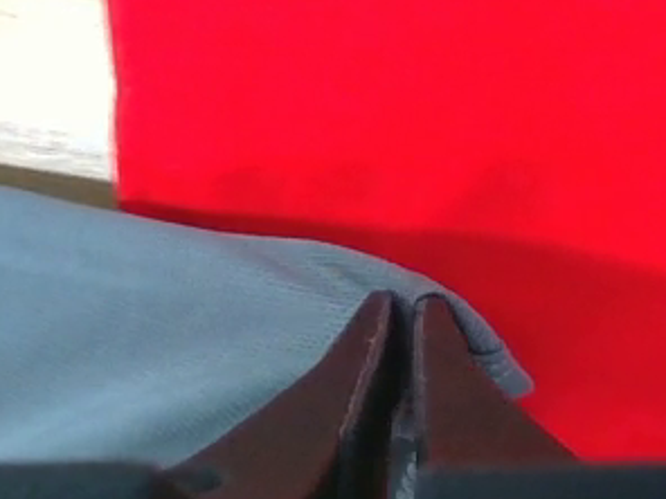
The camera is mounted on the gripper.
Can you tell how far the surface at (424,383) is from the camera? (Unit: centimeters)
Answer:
10.3 centimeters
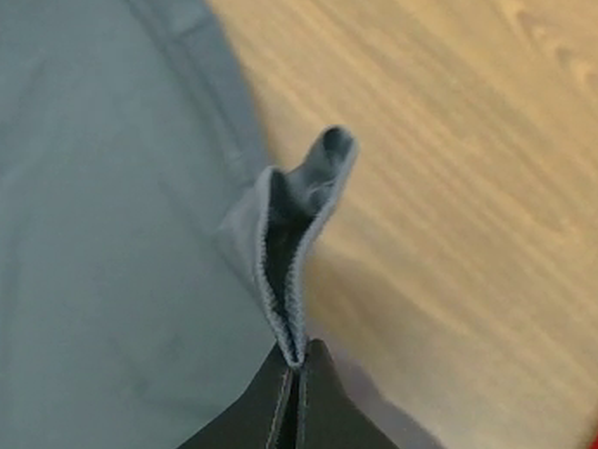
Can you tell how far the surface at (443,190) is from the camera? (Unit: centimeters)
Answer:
35.0 centimeters
